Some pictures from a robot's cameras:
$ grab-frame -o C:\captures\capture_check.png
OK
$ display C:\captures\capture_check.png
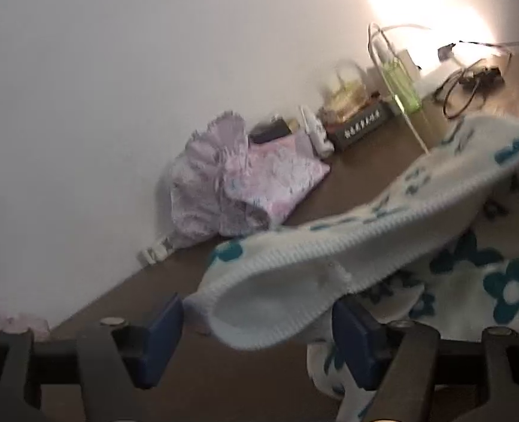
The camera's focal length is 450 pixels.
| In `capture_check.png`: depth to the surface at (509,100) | 470 millimetres. |
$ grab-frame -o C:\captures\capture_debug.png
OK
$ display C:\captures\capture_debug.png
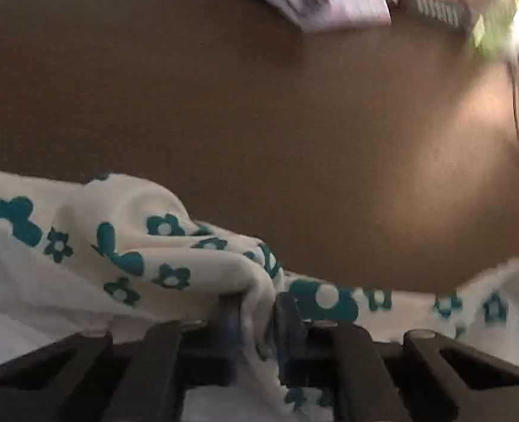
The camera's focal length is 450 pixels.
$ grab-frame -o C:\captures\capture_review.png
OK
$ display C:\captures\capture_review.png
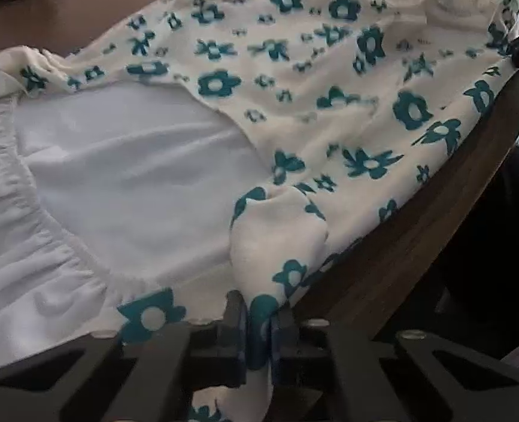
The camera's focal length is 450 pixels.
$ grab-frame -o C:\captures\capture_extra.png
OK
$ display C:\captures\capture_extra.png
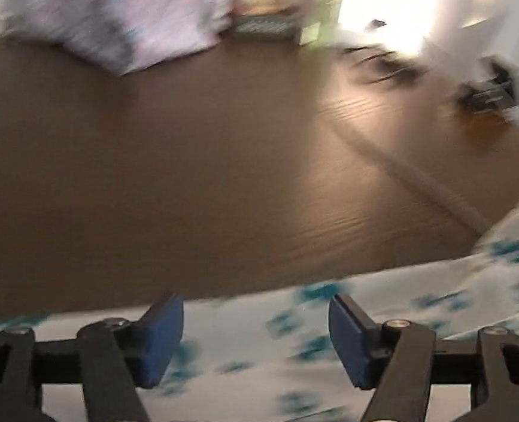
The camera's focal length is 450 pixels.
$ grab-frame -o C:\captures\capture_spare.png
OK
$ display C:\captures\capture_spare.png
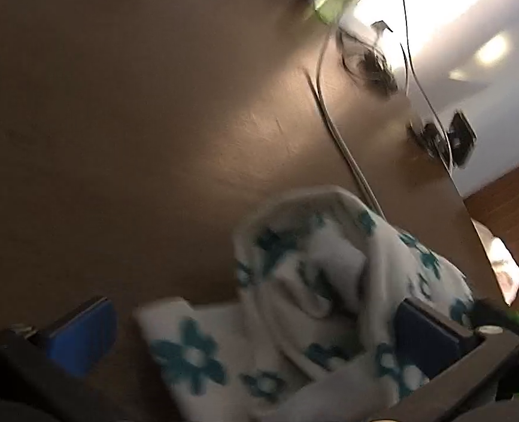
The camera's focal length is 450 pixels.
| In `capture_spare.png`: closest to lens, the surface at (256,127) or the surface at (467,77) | The surface at (256,127). |
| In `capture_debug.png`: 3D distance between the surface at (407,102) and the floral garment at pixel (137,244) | 278 millimetres. |
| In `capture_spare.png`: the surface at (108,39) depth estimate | 255 millimetres. |
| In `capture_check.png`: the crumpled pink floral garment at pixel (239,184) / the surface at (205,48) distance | 305 millimetres. |
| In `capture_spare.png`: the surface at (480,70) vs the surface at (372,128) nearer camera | The surface at (372,128). |
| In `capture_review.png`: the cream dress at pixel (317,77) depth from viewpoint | 282 millimetres. |
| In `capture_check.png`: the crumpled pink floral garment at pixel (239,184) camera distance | 597 millimetres. |
